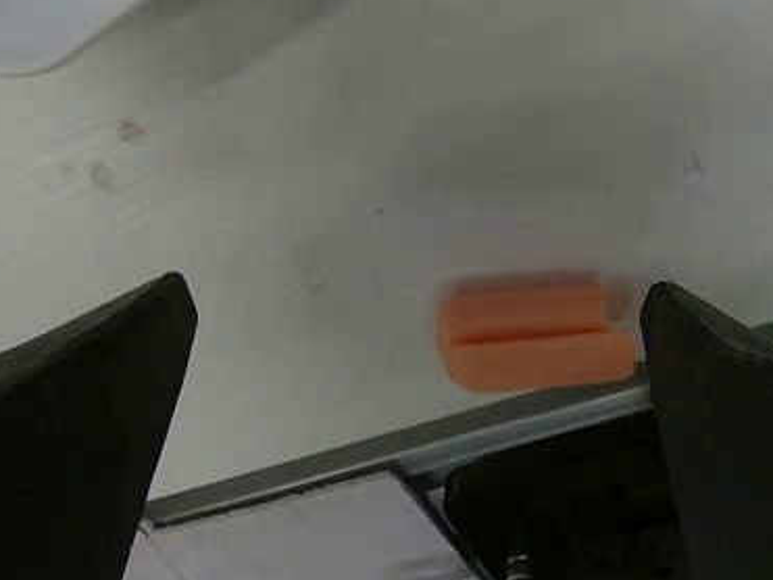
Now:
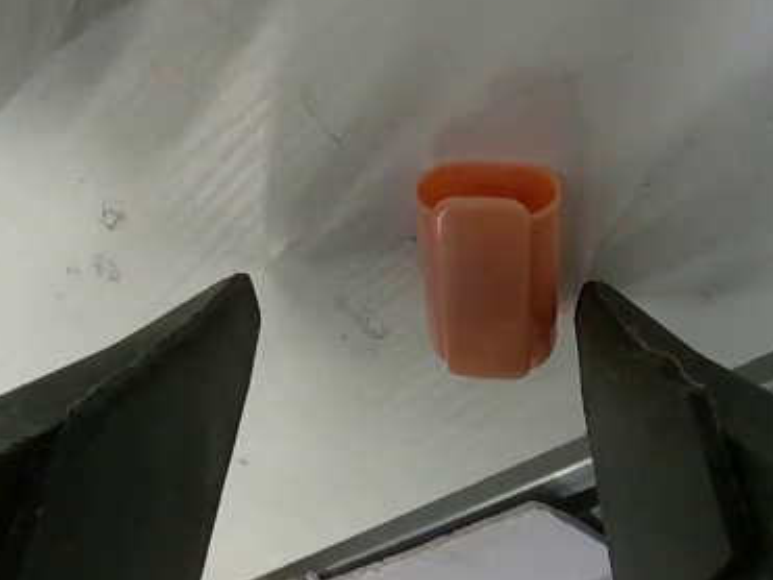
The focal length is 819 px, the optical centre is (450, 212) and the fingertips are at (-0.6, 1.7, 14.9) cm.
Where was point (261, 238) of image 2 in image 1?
[255, 182]
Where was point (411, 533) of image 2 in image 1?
[264, 491]
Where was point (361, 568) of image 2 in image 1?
[203, 519]
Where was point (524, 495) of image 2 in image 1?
[381, 465]
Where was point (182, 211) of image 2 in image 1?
[195, 141]
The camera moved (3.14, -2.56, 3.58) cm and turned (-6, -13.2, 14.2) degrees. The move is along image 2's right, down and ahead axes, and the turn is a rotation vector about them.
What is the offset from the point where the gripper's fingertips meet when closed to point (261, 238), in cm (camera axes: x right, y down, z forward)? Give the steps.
Same point in image 1: (255, 182)
Lens distortion: small
With the camera's turn undone = (255, 182) rotated by (6, 13.2, -14.2) degrees = (433, 123)
Parallax in x = 433 - 261 = 172 px
Pixels from centre = 433 - 450 = -17 px
Depth = (focal length · move right - pixels from centre · move ahead) / parallax = (819 · 3.14 - (-17) · 3.58) / 172 = (2571.66 - (-60.86)) / 172 = 2632.52 / 172 = 15.3 cm
Right of the camera = (x - centre x) · depth / focal length = (261 - 450) · 15.3 / 819 = -3.5 cm
Down from the camera = (y - centre y) · depth / focal length = (238 - 212) · 15.3 / 819 = 0.5 cm
Offset = (right, down, depth) - fingertips = (-3.5, 0.5, 15.3) - (-0.6, 1.7, 14.9) = (-2.9, -1.2, 0.4) cm
Would closing now pinch that exact spot? maybe
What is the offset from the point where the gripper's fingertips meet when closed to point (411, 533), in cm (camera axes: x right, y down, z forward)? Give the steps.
Same point in image 1: (264, 491)
Lens distortion: small
With the camera's turn undone = (264, 491) rotated by (6, 13.2, -14.2) degrees = (517, 407)
Parallax in y = 407 - 533 = -126 px
Pixels from centre = 407 - 212 = 195 px
Depth = (focal length · move down - pixels from centre · move ahead) / parallax = (819 · (-2.56) - 195 · 3.58) / (-126) = (-2096.64 - 698.1) / (-126) = -2794.74 / (-126) = 22.2 cm
Right of the camera = (x - centre x) · depth / focal length = (411 - 450) · 22.2 / 819 = -1.1 cm
Down from the camera = (y - centre y) · depth / focal length = (533 - 212) · 22.2 / 819 = 8.7 cm
Offset = (right, down, depth) - fingertips = (-1.1, 8.7, 22.2) - (-0.6, 1.7, 14.9) = (-0.5, 7.0, 7.3) cm
Would closing now pinch that exact spot? no
